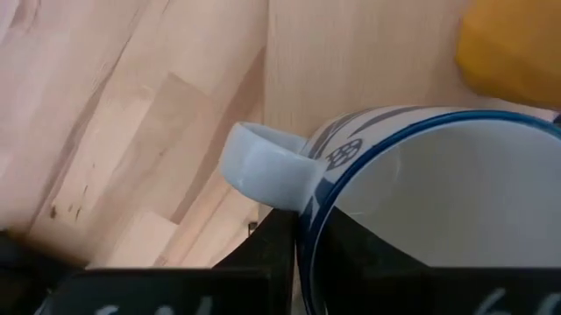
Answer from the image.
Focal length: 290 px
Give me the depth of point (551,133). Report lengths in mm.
approximately 80 millimetres
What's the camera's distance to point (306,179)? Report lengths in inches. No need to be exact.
approximately 4 inches
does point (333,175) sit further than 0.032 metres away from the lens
yes
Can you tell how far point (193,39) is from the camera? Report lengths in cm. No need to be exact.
approximately 29 centimetres
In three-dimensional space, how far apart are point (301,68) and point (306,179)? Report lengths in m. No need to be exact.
approximately 0.10 metres
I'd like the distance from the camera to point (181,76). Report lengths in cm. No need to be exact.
approximately 30 centimetres
